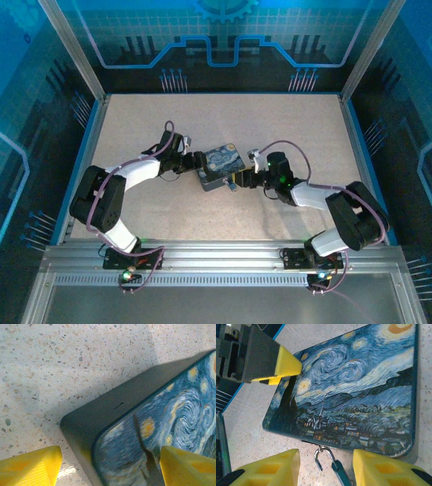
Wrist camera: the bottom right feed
Camera distance of the spot at pixel x=262, y=467 in cm? Number only.
7.0
How far is the swirl-painted box at x=357, y=391 from me, looking through this camera in cm? Number only.
11.0
If you measured from the camera, would the padlock at x=338, y=469 or the spot at pixel x=384, y=452 be closer?
spot at pixel x=384, y=452
